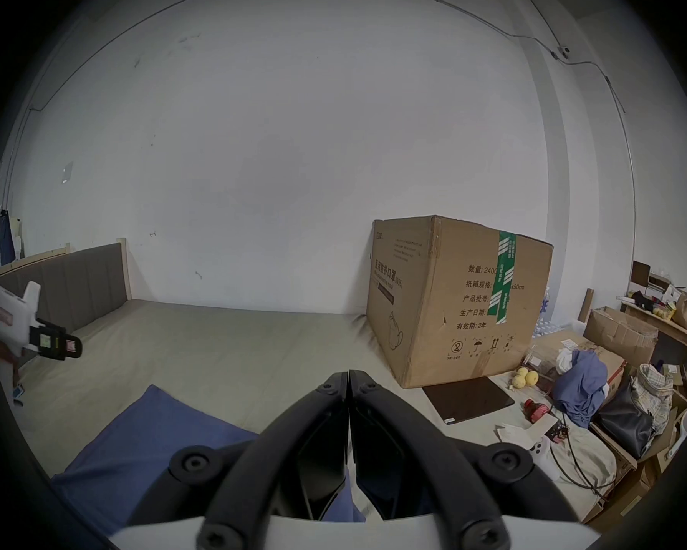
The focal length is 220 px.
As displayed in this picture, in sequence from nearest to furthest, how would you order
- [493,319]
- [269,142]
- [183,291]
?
[493,319], [269,142], [183,291]

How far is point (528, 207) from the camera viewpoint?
112.3 cm

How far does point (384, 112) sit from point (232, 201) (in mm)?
911

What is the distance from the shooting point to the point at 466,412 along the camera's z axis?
0.46 m

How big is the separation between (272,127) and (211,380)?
44.06 inches

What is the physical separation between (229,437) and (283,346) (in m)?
0.43

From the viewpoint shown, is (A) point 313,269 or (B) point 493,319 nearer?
(B) point 493,319

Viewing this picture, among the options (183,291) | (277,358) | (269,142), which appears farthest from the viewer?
(183,291)

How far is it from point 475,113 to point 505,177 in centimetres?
45.9

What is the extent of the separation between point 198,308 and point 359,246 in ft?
3.01

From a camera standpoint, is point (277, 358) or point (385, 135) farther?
point (385, 135)

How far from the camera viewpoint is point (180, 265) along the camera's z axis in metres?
1.00

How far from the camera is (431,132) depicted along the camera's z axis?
3.205ft

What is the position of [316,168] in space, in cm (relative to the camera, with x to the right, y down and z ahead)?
(-13.5, -52.0, 98.2)

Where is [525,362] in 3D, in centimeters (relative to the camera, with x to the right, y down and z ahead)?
(71.1, 34.2, 61.2)

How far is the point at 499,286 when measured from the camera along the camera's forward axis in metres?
0.54

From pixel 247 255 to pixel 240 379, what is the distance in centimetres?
66.0

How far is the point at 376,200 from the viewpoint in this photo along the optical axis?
1046mm

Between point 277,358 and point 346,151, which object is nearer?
point 277,358

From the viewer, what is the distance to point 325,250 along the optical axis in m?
1.08

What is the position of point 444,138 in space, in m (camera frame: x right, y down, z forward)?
(0.562, -0.771, 0.990)

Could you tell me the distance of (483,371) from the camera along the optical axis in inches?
23.75

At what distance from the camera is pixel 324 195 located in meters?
1.02
